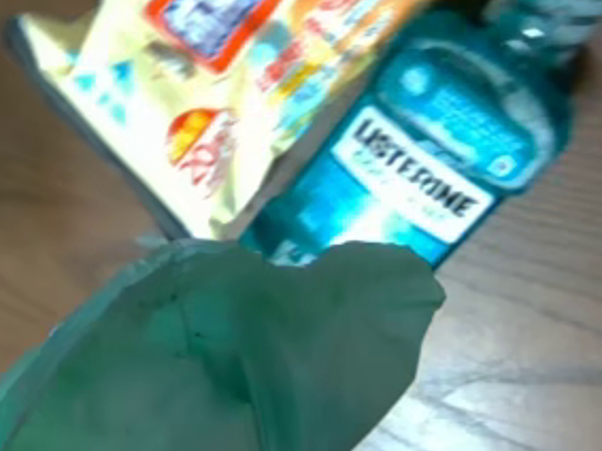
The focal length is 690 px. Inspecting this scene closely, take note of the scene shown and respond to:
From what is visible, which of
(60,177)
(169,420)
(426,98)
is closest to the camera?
(169,420)

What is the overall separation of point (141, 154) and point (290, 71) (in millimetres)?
71

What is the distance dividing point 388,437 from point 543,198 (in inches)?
5.43

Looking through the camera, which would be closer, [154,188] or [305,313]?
[305,313]

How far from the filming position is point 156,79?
0.876ft

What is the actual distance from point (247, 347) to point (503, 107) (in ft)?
0.636

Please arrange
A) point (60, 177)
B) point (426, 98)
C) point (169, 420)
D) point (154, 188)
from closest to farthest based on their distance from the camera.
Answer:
point (169, 420) < point (426, 98) < point (154, 188) < point (60, 177)

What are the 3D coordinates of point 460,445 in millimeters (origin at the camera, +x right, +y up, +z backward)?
(72, -102, -335)

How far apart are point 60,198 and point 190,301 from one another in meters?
0.315

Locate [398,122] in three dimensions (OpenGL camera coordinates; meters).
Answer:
(0.034, 0.037, -0.259)

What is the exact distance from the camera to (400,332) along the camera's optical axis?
0.094 meters

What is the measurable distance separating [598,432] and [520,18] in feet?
0.580

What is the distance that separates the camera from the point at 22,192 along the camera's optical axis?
0.377 m

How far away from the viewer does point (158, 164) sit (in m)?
0.283

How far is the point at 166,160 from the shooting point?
0.924 feet

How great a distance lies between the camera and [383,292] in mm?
95

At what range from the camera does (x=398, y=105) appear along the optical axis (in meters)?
0.258

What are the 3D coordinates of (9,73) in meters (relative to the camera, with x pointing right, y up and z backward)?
(-0.158, 0.083, -0.354)

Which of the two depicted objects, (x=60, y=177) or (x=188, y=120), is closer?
(x=188, y=120)

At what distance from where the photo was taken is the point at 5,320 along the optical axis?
0.413 meters

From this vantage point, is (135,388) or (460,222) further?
(460,222)

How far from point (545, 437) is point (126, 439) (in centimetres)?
28.9

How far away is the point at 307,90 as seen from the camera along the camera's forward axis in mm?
263
